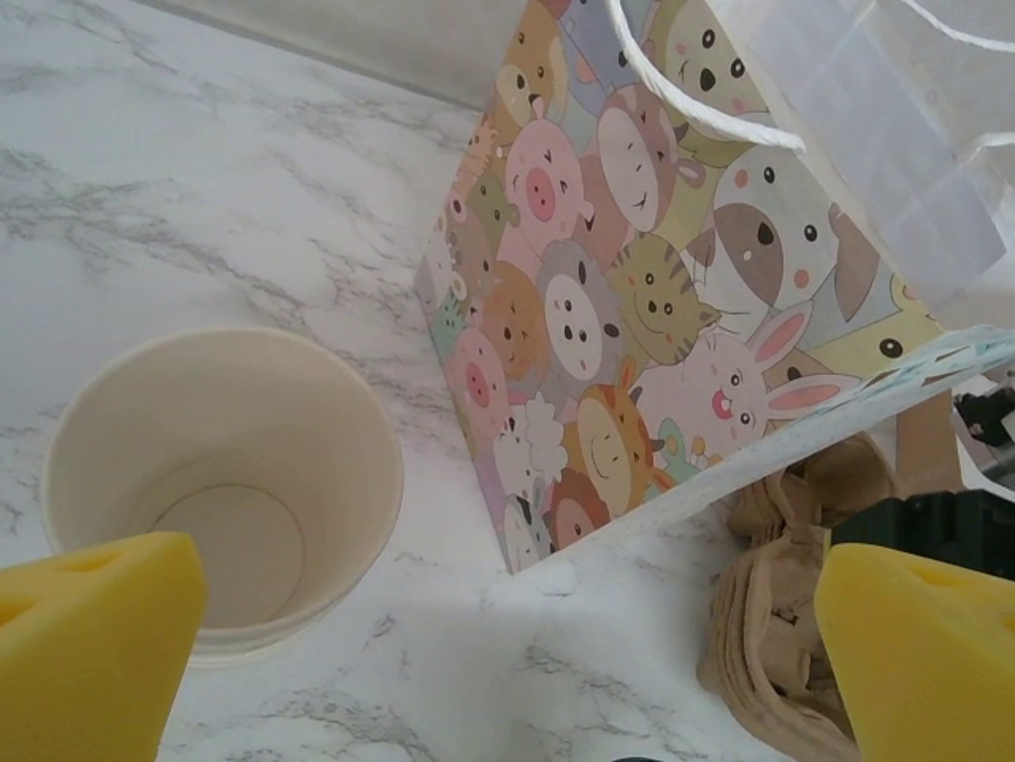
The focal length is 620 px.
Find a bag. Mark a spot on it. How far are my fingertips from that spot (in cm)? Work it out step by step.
Where the fingertips would meet: pixel (511, 572), depth ~ 9.5 cm
Bag: pixel (654, 292), depth ~ 23.2 cm
Ahead = object depth - fingertip depth = 23.2 - 9.5 = 13.7 cm
Right of the fingertips ~ 5.5 cm
Down from the fingertips ~ -6.2 cm
Straight-line distance = sqrt(ahead**2 + right**2 + down**2) = sqrt(13.7**2 + 5.5**2 + (-6.2)**2) = 16.0 cm
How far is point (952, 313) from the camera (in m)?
0.237
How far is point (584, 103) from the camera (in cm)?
24.7
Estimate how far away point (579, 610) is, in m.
0.369
